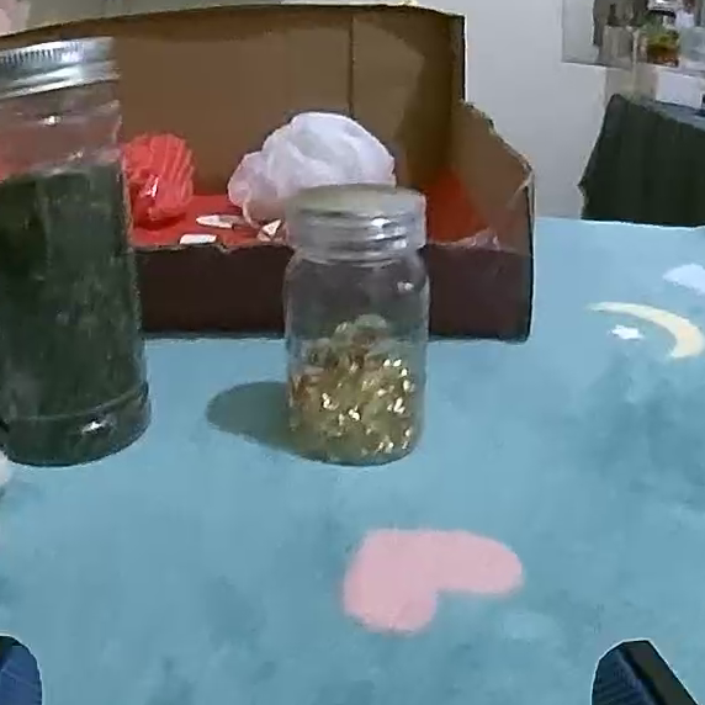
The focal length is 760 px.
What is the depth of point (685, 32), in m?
1.114
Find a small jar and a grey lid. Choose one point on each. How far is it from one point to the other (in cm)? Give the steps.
Small jar: at (355, 285), depth ≈ 20.5 cm
Grey lid: at (74, 62), depth ≈ 17.9 cm
Gap across the image ≈ 9.5 cm
Depth gap = 20.5 - 17.9 = 2.6 cm
Straight-line distance = sqrt(gap across the image^2 + depth gap^2) = sqrt(9.5^2 + 2.6^2) = 9.8 cm
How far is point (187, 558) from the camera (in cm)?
19.1
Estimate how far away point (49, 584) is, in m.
0.181
